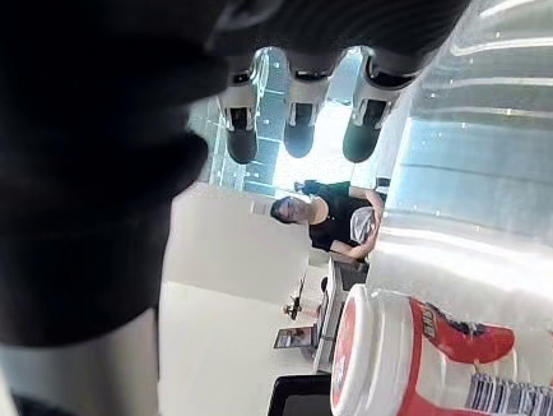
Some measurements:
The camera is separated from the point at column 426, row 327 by 7 inches.
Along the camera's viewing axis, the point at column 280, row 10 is 3 inches out.
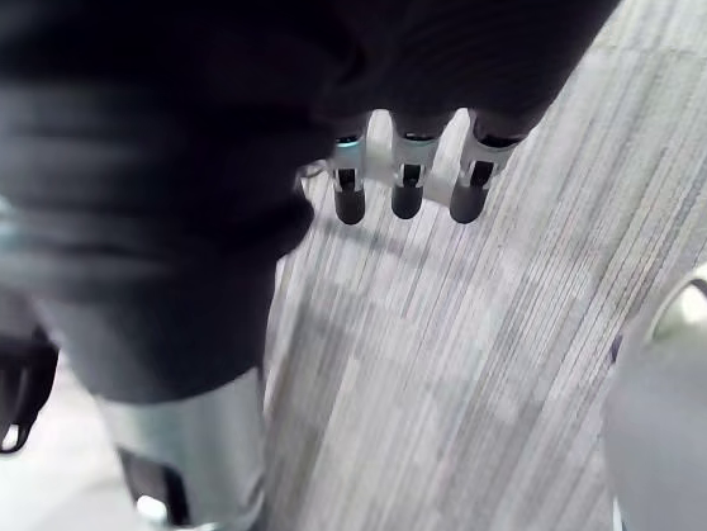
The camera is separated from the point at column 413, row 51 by 3 inches.
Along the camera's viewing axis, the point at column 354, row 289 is 30 inches out.
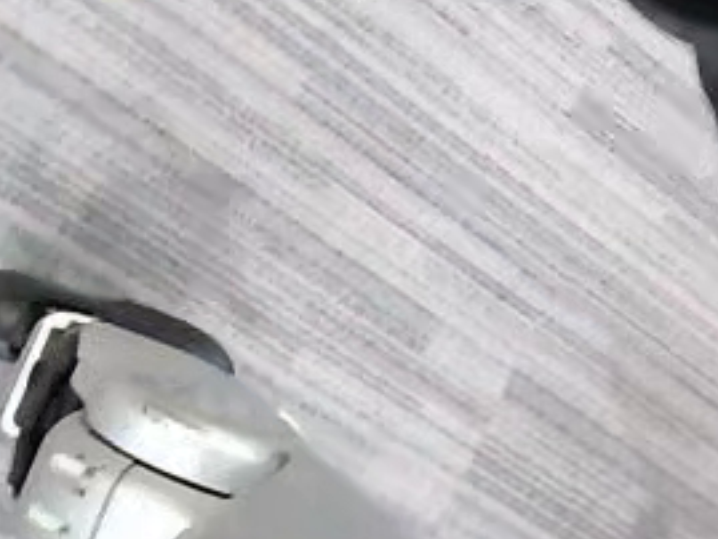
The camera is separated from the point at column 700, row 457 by 32 inches.
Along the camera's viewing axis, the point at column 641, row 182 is 30 inches out.
